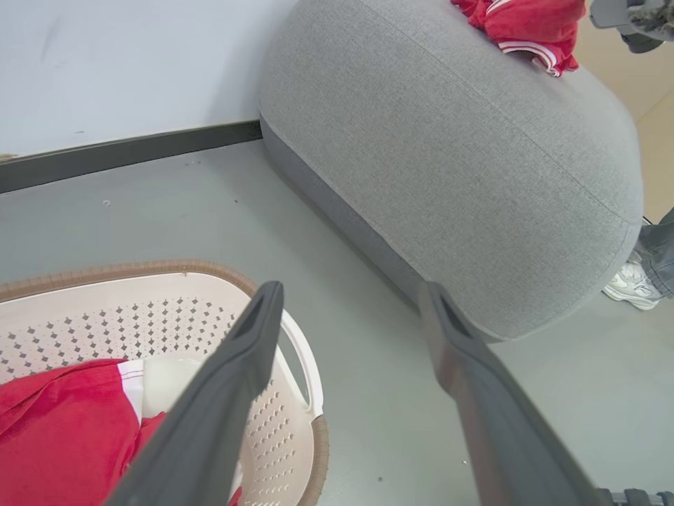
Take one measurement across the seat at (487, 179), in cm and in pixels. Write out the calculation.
Real span ≈ 54.4 cm
Edge pixels: (262, 66), (630, 251)
Apparent span = √((630 - 262)² + (251 - 66)²) = 412 px
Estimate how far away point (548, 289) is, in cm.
39.5
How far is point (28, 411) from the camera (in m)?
0.268
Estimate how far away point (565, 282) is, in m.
0.386
